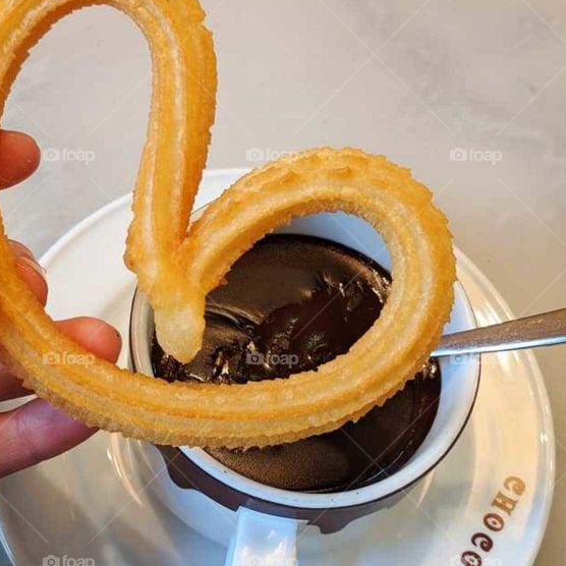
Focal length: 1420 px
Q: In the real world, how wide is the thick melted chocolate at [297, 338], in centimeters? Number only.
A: 6.9
